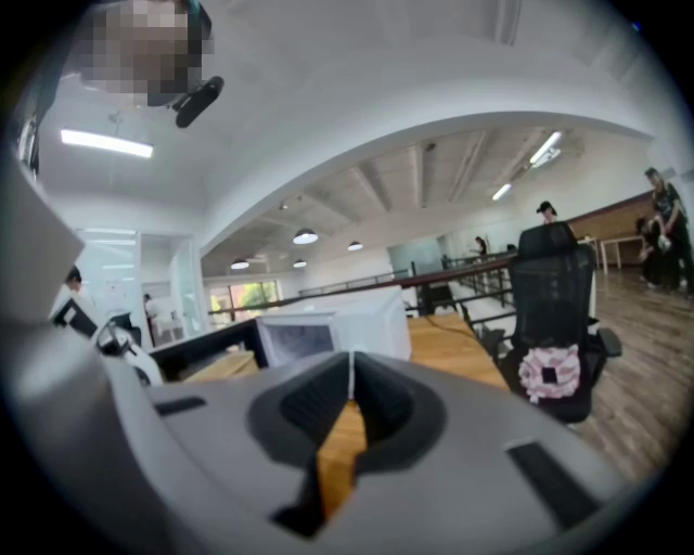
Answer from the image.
- Compare the spot at column 429, row 155 with the spot at column 413, row 171: which one is closer to the camera?
(A) the spot at column 429, row 155
(B) the spot at column 413, row 171
- (A)
- Is it more than 5 m from the camera to the spot at column 344, row 175?
(A) No
(B) Yes
- (A)
- Order the spot at column 333, row 390 and the spot at column 217, row 165 by distance to the camera: which is closest?
(A) the spot at column 333, row 390
(B) the spot at column 217, row 165
- (A)
- Which is closer to the camera if you compare the spot at column 247, row 202 and the spot at column 337, row 153?
(A) the spot at column 247, row 202
(B) the spot at column 337, row 153
- (B)
- Checking: how far is the spot at column 337, row 153 from the spot at column 247, row 202?
(A) 1.27 m
(B) 0.63 m
- (A)
- Using depth, how far is the spot at column 333, row 390 from the spot at column 344, row 175?
(A) 4.13 m
(B) 7.26 m
- (A)
